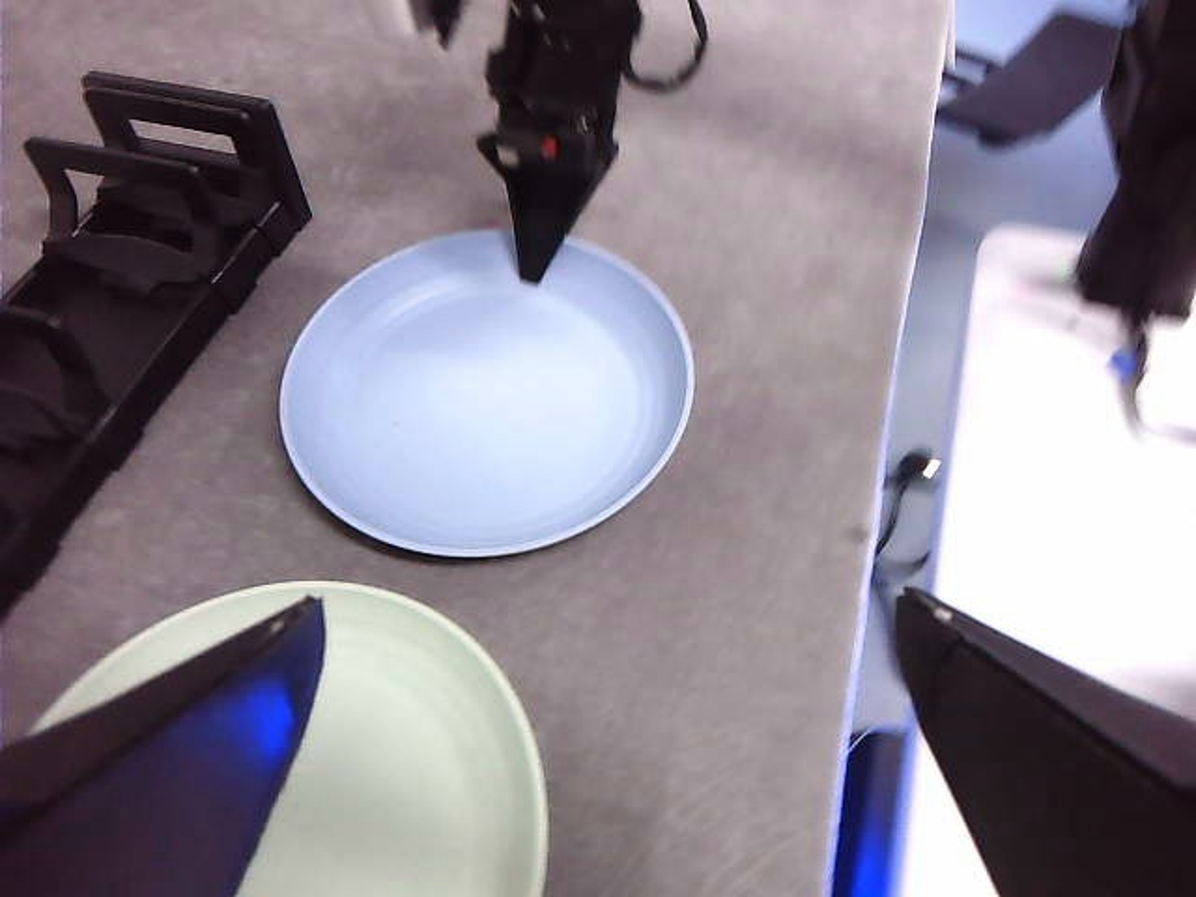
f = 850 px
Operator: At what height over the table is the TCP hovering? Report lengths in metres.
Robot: ~0.218 m
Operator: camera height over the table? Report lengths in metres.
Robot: ~0.341 m
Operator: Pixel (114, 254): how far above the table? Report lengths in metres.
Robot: ~0.022 m
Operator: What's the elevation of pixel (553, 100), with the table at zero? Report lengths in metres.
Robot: ~0.106 m
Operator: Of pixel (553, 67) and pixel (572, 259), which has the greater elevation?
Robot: pixel (553, 67)
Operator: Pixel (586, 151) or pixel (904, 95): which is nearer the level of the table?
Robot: pixel (904, 95)
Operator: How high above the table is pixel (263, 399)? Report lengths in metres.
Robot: ~0.000 m
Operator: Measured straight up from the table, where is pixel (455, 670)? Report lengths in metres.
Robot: ~0.017 m
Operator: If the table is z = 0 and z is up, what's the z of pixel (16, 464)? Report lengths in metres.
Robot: ~0.022 m
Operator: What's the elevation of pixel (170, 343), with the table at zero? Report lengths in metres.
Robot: ~0.020 m
